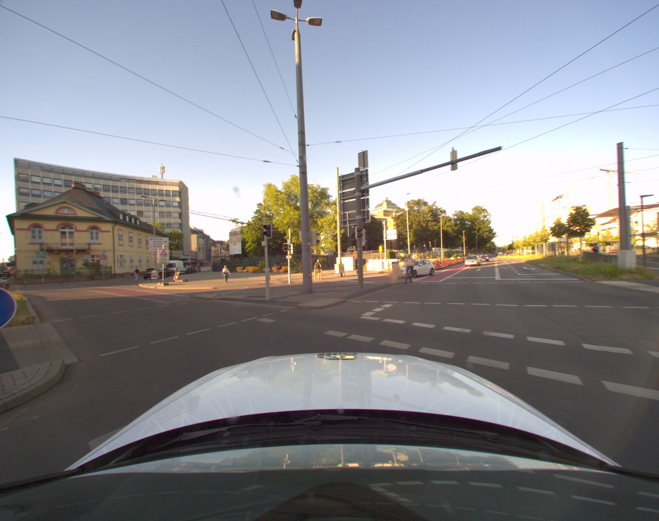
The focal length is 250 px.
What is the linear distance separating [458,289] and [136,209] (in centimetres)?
8730

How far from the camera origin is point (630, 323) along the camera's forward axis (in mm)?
4897

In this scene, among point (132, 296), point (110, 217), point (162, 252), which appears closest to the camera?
point (132, 296)

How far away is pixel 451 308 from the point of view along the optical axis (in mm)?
7170

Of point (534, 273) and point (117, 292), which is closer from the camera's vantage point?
point (534, 273)

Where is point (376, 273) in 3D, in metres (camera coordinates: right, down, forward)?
(4.55, 1.54, 26.51)

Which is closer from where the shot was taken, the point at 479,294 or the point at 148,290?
the point at 479,294

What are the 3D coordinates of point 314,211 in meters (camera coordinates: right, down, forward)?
(-4.49, -10.97, 57.05)

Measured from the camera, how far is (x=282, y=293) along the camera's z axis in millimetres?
12916

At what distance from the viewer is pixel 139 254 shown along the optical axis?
4743 cm

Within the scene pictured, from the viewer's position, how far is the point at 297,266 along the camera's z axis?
132ft

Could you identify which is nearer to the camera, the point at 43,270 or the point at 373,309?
the point at 373,309

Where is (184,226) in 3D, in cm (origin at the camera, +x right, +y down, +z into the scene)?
(-4830, -1043, 7962)

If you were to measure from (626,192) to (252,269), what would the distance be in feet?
135

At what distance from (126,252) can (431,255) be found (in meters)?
66.5

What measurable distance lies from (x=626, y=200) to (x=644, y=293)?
1319 centimetres

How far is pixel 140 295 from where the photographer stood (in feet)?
51.7

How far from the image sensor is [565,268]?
1725 centimetres

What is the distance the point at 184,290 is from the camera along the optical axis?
61.2ft

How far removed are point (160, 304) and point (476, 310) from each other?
40.3 ft

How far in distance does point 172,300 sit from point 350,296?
29.5 feet

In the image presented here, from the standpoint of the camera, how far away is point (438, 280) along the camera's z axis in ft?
51.6

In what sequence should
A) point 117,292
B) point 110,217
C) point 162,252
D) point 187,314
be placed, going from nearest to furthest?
point 187,314 → point 117,292 → point 162,252 → point 110,217
